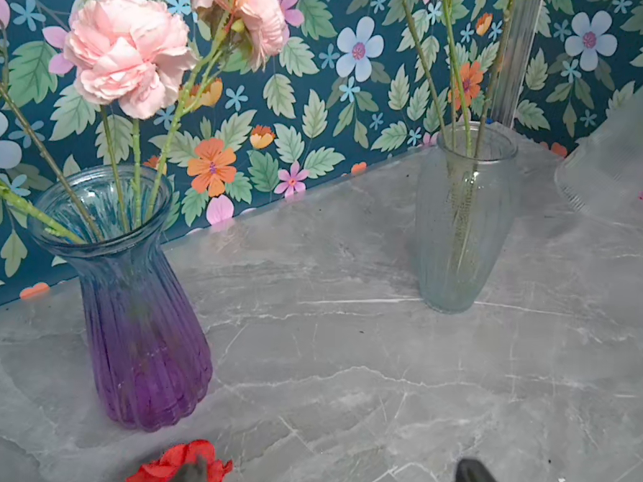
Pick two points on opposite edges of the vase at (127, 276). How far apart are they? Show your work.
Physical span ~ 22.6 cm
Edge pixels: (85, 171), (183, 417)
Span in the image = sqrt((183 - 85)**2 + (417 - 171)**2) = 265 px
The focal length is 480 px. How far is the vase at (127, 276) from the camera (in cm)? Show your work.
Distance = focal length * physical span / span in the image = 480 * 22.6 / 265 = 40.9 cm
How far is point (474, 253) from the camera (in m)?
0.492
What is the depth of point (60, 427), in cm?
45.7
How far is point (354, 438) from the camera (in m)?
0.451
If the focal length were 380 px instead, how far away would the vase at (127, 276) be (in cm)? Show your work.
Distance = focal length * physical span / span in the image = 380 * 22.6 / 265 = 32.4 cm
